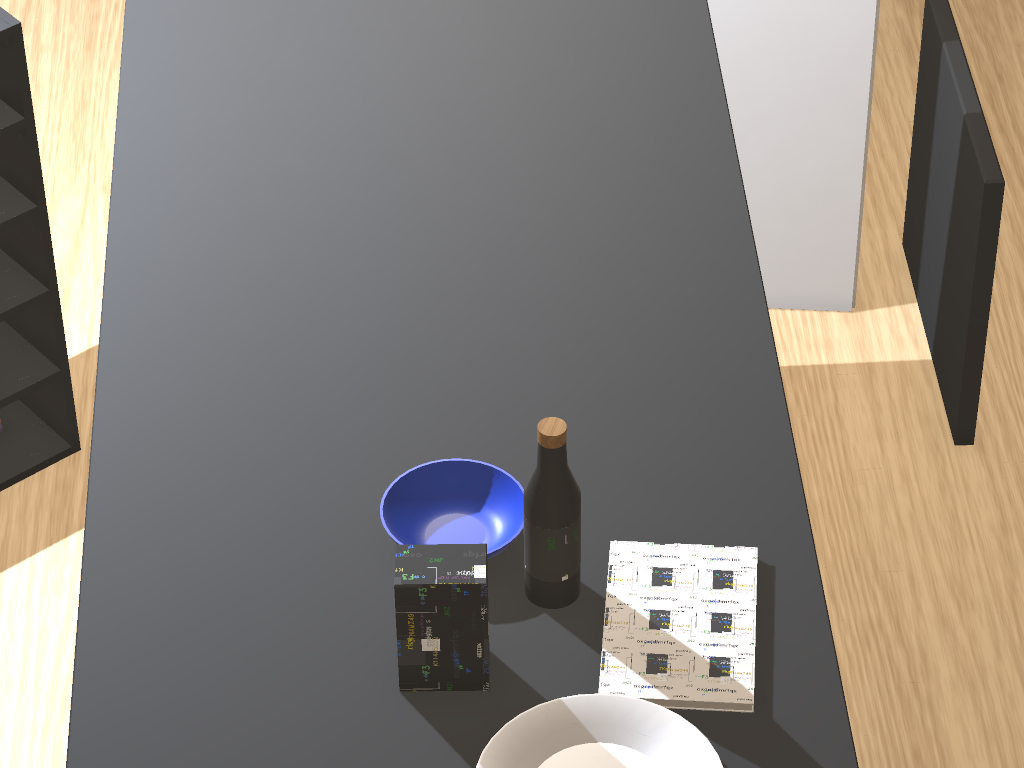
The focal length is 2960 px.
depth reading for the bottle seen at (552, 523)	3.1 m.
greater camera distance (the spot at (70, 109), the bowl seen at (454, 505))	The spot at (70, 109).
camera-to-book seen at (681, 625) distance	3.1 m.
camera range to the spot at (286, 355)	3.5 m.
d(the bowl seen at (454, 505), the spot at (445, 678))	0.3 m.
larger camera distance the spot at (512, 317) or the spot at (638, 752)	The spot at (512, 317).
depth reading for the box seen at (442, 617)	3.0 m.
